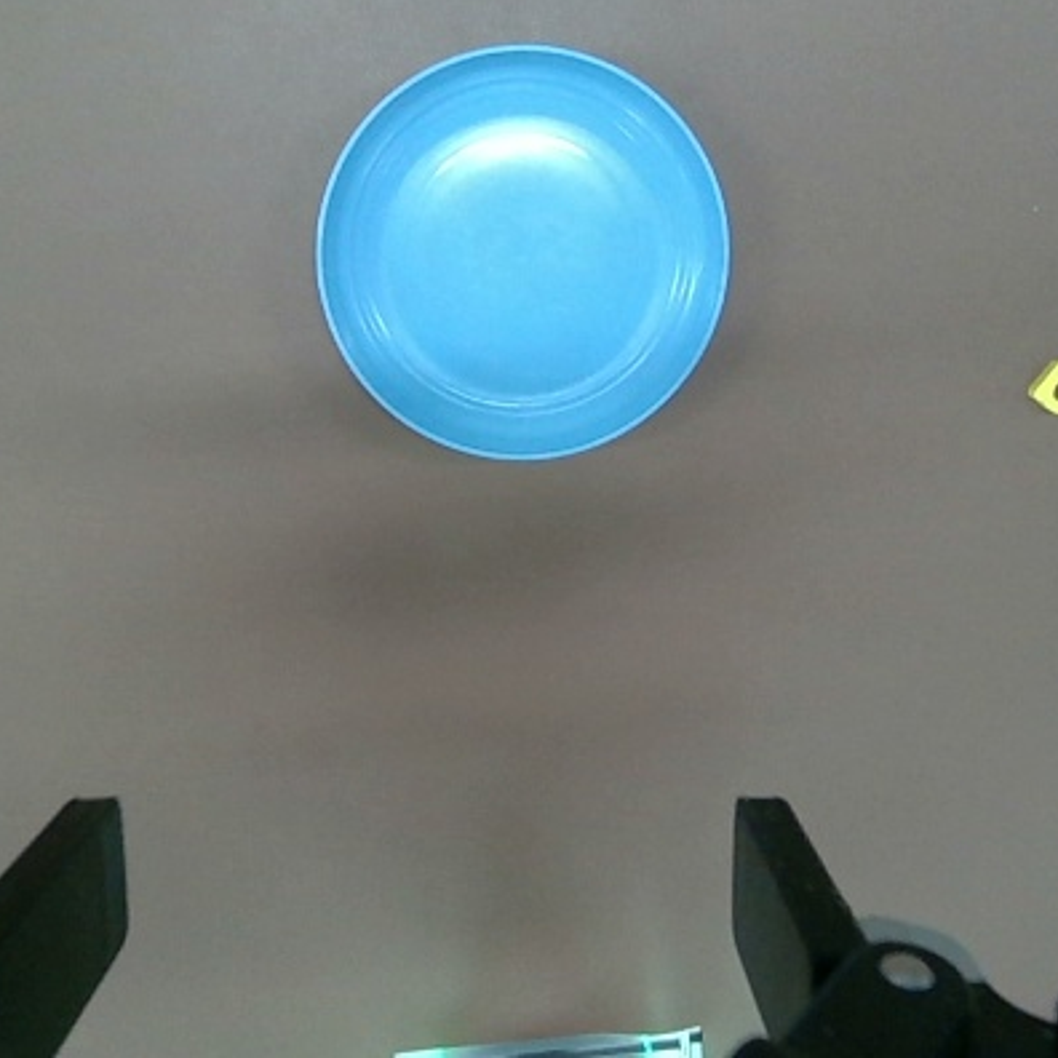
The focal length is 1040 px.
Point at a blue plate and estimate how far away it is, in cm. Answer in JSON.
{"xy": [522, 228], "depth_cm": 51.0}
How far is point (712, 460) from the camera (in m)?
0.547
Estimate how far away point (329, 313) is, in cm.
49.5
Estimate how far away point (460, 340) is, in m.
0.523
